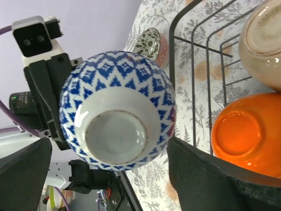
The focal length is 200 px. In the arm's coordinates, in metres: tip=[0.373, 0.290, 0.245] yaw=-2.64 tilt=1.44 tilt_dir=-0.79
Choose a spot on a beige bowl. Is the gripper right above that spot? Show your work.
Beige bowl: at (274, 42)
Spot straight below the gripper: (112, 141)
Offset right in the image ~ 0.061 m
Offset up in the image ~ 0.101 m
Image right, in the arm's axes = (cos(yaw), sin(yaw)) = (cos(-2.64), sin(-2.64)) = (-0.877, -0.481)
Image up, in the arm's axes = (-sin(yaw), cos(yaw)) = (0.481, -0.877)
Move = offset right * image right + offset up * image up = 0.061 * (-0.877, -0.481) + 0.101 * (0.481, -0.877) = (-0.005, -0.118) m
New position = tip + move = (0.373, 0.290) + (-0.005, -0.118) = (0.368, 0.172) m
Distance to move = sqrt((-0.005)**2 + (-0.118)**2) = 0.118 m
Lined up (within 0.02 m)? 0.118 >= 0.02, so no
